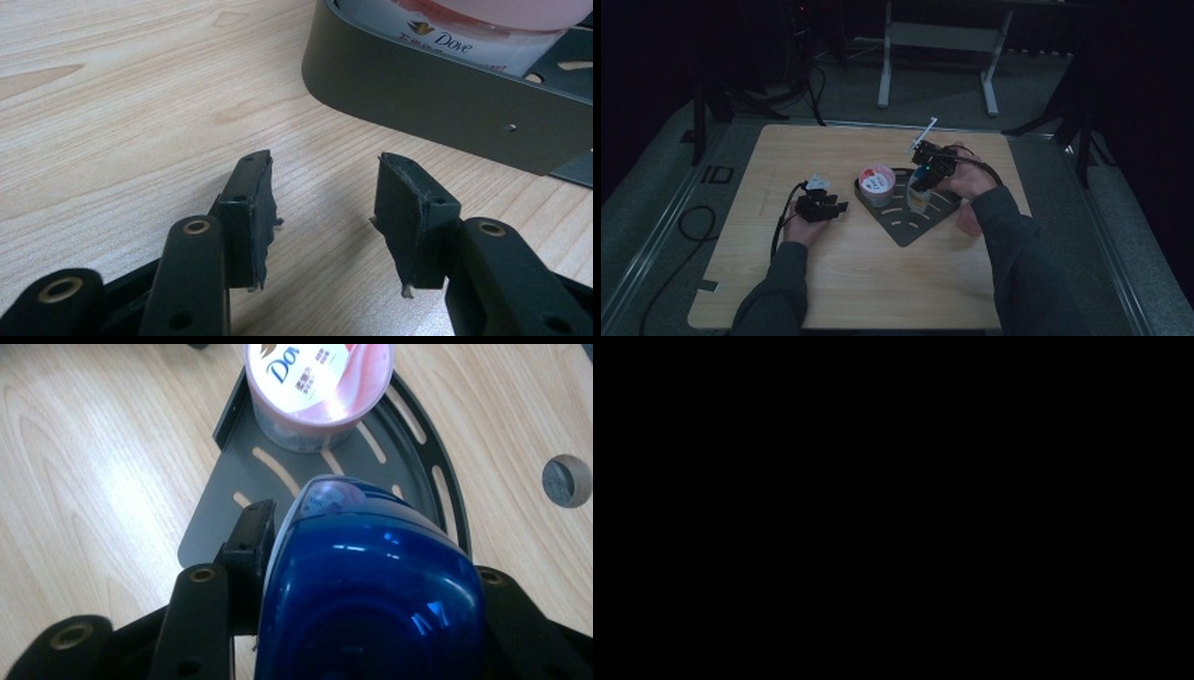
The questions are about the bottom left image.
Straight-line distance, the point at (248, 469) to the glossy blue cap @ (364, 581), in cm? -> 20.4
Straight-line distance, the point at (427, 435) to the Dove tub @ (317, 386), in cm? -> 10.4
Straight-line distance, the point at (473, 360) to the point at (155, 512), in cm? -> 31.3
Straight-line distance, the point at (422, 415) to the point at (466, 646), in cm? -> 20.6
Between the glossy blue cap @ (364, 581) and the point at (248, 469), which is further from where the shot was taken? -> point at (248, 469)
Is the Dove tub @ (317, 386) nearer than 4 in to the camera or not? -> No.
